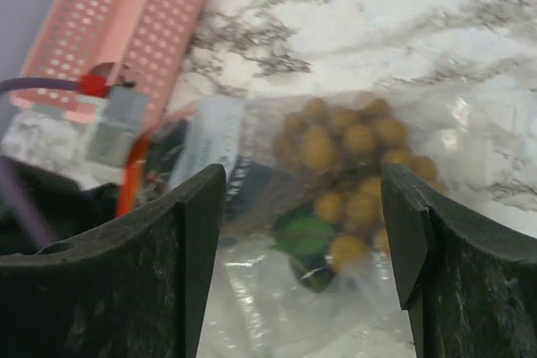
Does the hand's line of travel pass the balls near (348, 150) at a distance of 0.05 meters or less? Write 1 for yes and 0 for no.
0

